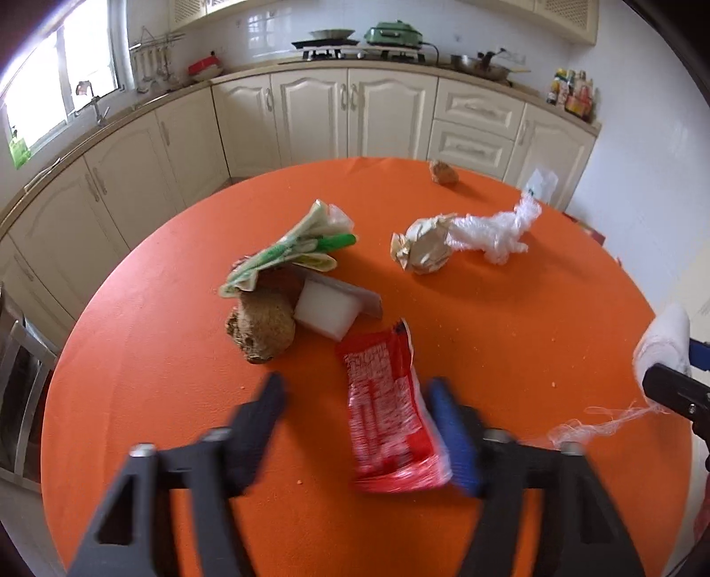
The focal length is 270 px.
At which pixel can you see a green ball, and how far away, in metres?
no green ball visible

Please compute the straight-line distance between pixel [299, 160] and the paper ball at [423, 250]. Report lengths in metres.
1.495 m

Please determine how far apart the plastic wad at [493, 231] and pixel [153, 386] are. Report lengths in metres.
0.232 m

Do you have the white block in sight? (Y/N)
Y

